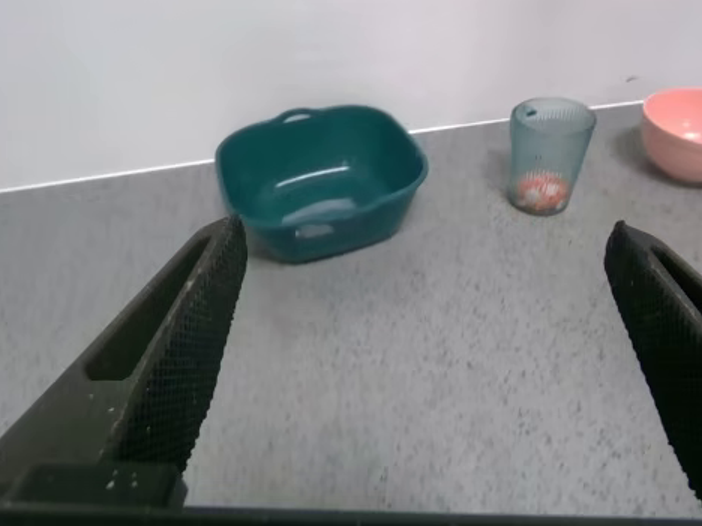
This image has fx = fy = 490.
Quick one: depth of the tub at pixel <320, 180>? [millimeters]
Answer: 614
is the cup at pixel <551, 134> thinner than 30 mm across
Answer: nope
Length of the cup at pixel <551, 134> (longest side)? [millimeters]
Answer: 131
